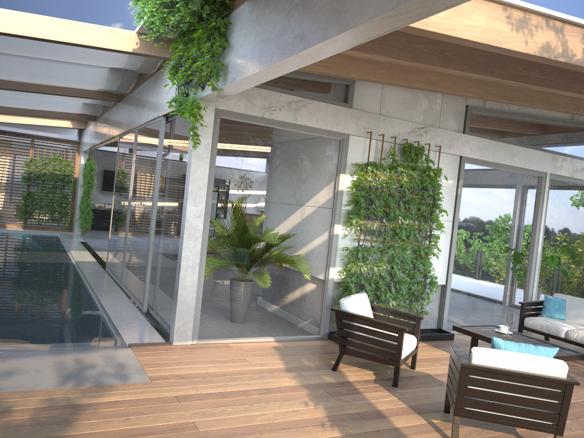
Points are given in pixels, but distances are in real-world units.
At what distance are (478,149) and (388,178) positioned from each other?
6.03 feet

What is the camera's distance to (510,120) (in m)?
7.90

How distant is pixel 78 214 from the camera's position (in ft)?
53.2

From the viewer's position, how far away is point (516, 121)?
797 centimetres

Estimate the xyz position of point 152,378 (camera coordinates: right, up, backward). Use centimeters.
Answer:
(-124, -142, -452)

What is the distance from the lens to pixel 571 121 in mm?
8531

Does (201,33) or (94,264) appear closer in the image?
(201,33)

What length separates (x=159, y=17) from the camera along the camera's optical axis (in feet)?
17.6

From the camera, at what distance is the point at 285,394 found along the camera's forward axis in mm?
4469

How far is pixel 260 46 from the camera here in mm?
4060

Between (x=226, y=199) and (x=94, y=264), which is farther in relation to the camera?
(x=94, y=264)

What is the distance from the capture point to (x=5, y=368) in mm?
4405

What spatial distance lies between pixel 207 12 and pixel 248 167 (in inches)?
73.0

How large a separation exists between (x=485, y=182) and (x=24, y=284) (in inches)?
297

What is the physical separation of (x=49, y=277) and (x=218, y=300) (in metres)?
4.84

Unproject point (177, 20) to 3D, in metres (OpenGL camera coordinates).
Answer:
(-1.11, 1.92, -4.89)

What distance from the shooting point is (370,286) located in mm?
6651

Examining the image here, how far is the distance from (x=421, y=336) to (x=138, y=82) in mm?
6229

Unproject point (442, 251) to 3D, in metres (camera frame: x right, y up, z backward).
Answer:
(2.21, -0.48, -7.40)

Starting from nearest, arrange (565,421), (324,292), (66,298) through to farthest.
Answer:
(565,421) < (324,292) < (66,298)

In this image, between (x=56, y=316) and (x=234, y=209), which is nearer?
(x=234, y=209)

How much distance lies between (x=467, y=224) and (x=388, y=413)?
413 centimetres

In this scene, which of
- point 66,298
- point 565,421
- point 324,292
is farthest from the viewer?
point 66,298
